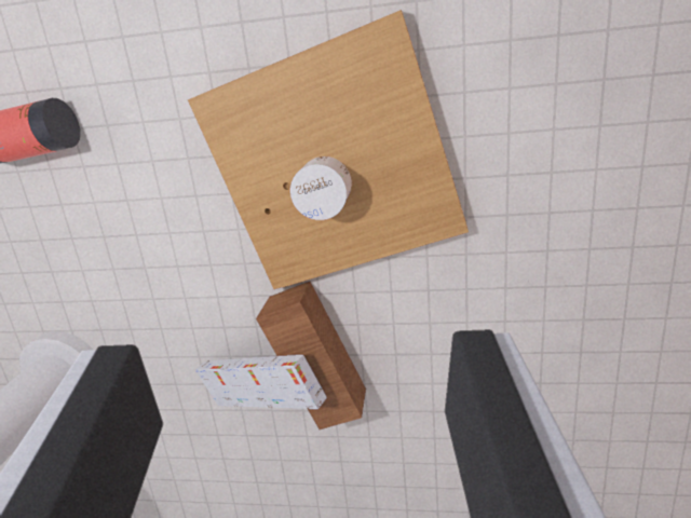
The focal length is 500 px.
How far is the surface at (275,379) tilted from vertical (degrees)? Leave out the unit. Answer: 66
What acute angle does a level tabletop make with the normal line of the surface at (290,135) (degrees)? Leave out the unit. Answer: 90
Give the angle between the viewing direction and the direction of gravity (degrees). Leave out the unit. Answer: 23
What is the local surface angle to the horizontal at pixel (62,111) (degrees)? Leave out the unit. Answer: 90
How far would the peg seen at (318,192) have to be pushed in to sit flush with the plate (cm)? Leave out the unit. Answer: 4
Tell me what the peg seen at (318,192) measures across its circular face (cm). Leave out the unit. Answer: 5
